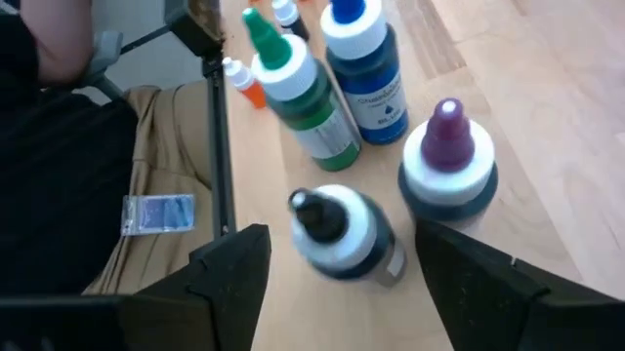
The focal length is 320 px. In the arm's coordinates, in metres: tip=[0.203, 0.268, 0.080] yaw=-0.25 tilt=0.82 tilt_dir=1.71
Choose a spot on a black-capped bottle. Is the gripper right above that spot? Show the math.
Black-capped bottle: at (344, 234)
Where the gripper would land: (344, 230)
Offset right in the picture ≈ 0.000 m
Offset up in the picture ≈ -0.002 m
Picture right, in the arm's axes = (cos(yaw), sin(yaw)) = (cos(-0.25), sin(-0.25)) = (0.969, -0.247)
Picture up, in the arm's axes = (-sin(yaw), cos(yaw)) = (0.247, 0.969)
Move = offset right × picture right + offset up × picture up = 0.000 × (0.969, -0.247) + (-0.002) × (0.247, 0.969) = (0.000, -0.002) m
Target = tip + move = (0.203, 0.268) + (0.000, -0.002) = (0.203, 0.266) m
Distance to move = √(0.000² + (-0.002)²) = 0.002 m
Lined up (within 0.02 m)? 0.002 < 0.02, so yes
